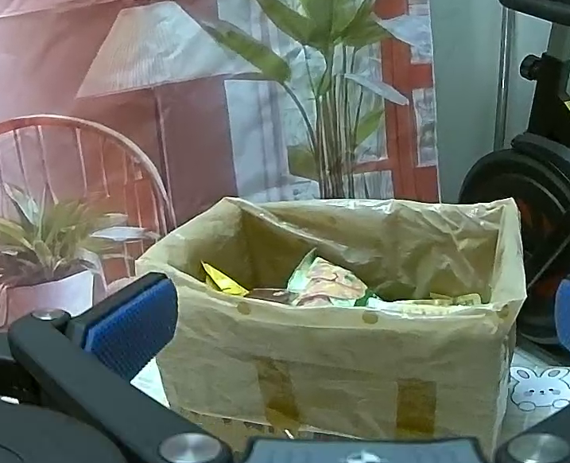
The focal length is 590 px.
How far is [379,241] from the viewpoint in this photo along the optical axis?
1.916 ft

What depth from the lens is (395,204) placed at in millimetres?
572

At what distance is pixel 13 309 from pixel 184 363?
487mm

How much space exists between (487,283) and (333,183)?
1.610ft

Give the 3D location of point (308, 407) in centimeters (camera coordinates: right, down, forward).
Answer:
(1.6, 13.7, 44.8)

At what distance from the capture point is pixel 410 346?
0.385 metres

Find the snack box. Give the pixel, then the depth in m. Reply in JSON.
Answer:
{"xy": [335, 340], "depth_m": 0.405}

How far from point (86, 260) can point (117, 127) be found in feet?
0.683

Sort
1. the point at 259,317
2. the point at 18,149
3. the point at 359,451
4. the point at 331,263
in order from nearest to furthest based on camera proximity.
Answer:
the point at 359,451
the point at 259,317
the point at 331,263
the point at 18,149

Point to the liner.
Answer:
(487, 245)

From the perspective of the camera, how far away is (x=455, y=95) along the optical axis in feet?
4.811

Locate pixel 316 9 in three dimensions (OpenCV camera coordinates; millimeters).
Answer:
(44, -343, 875)

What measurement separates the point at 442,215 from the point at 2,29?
603mm

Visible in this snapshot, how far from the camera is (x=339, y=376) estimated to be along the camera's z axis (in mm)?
422

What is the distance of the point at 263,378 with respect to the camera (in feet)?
1.486

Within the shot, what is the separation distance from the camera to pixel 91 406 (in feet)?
0.230

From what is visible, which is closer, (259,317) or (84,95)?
(259,317)

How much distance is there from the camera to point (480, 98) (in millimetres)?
1481

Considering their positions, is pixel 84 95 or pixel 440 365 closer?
pixel 440 365
